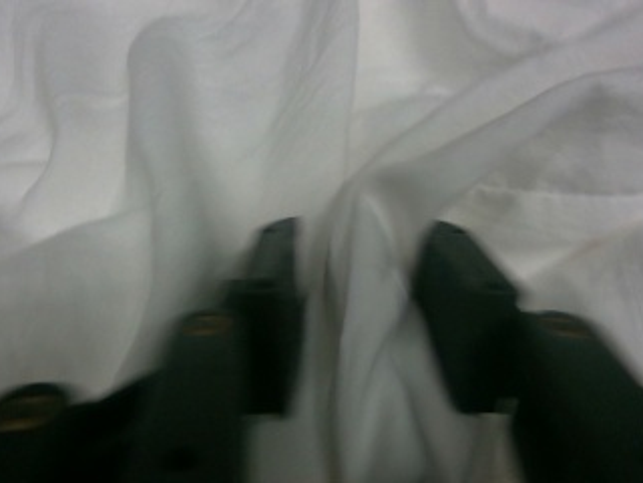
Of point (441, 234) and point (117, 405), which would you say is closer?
point (117, 405)

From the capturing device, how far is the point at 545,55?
0.480 feet

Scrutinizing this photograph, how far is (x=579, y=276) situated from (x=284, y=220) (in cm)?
7.5

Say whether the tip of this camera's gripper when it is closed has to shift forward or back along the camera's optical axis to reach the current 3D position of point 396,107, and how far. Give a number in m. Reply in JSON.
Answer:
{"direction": "forward", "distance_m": 0.028}

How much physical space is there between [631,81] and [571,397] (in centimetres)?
11.9

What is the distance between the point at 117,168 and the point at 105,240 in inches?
1.14

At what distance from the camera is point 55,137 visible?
0.15 m

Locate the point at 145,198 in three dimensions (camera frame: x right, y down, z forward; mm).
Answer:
(-53, -13, 130)

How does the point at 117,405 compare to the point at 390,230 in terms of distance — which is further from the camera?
the point at 390,230

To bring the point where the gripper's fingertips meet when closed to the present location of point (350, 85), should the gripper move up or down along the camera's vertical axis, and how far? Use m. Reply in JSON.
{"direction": "up", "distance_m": 0.060}

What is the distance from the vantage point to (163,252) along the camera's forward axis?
0.12 metres

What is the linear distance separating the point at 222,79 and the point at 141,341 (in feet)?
0.32

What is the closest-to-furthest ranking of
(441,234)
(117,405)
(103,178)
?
(117,405) < (441,234) < (103,178)

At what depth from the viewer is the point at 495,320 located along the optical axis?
2.92 inches

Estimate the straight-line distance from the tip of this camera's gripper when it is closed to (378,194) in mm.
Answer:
22

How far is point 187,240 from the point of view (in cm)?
12.1

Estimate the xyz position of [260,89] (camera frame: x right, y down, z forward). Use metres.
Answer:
(-0.022, -0.053, 0.153)

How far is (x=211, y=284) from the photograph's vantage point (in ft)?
0.38

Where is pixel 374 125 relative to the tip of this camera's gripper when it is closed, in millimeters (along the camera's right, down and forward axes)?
(8, -44, 24)

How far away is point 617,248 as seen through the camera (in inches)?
4.27

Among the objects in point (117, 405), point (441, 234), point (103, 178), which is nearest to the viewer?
point (117, 405)

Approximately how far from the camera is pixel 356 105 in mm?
143

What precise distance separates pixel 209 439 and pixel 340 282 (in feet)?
0.19

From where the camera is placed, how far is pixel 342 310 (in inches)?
3.96

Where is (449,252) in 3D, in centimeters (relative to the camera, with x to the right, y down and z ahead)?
(2.6, 0.2, 8.8)

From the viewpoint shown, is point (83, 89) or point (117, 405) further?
point (83, 89)

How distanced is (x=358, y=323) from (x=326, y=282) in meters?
0.01
